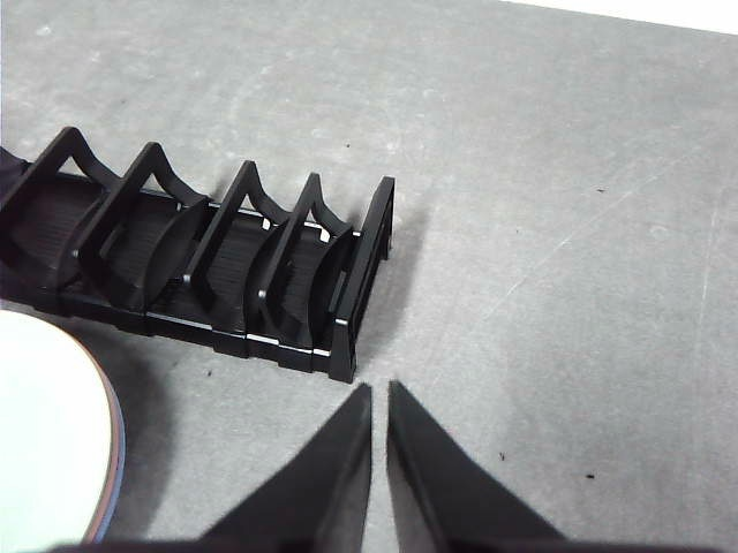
### Tell me how far into the scene the spot at pixel (x=705, y=335) sits, measured from the camera. Answer in meters. No need to be exact.
Roughly 0.37 m

### More than 0.3 m between the camera and the spot at pixel (x=423, y=169)?
Yes

### Depth estimate for the spot at pixel (x=14, y=523), please. Answer in meters. No need to be exact.
Roughly 0.29 m

### Where along the depth axis is the spot at pixel (x=354, y=476), counting from the camera in meters? No need to be exact.
Roughly 0.09 m

### What distance is the spot at pixel (x=450, y=269) from the camera at in meters? No need to be exact.
Roughly 0.40 m

### Where along the depth axis is the spot at pixel (x=332, y=91), counting from the camera in meters? No need to be exact.
Roughly 0.52 m

